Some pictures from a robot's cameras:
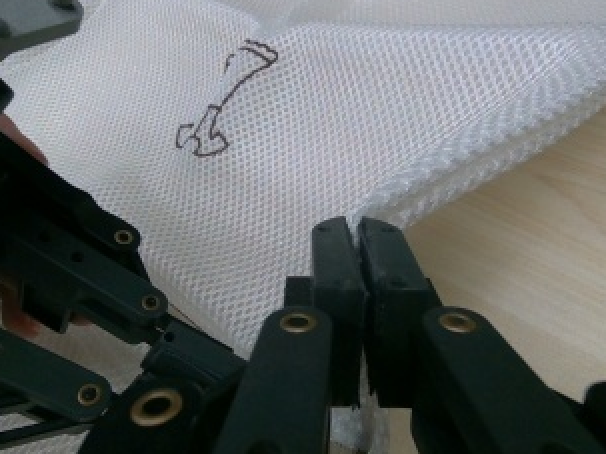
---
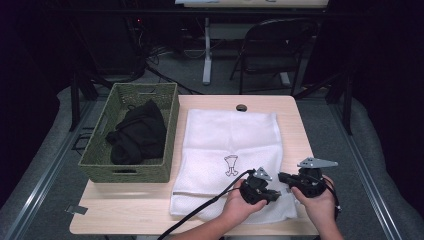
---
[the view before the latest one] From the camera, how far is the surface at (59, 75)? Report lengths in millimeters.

311 mm

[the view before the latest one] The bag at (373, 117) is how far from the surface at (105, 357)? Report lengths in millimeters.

164 mm

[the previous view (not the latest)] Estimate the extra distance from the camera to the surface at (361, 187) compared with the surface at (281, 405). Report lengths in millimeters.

145 mm

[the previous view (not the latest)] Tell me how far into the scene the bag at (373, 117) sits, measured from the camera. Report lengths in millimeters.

210 mm

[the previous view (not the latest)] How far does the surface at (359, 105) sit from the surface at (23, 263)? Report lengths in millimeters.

157 mm

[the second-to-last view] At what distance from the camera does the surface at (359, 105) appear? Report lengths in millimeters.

215 mm

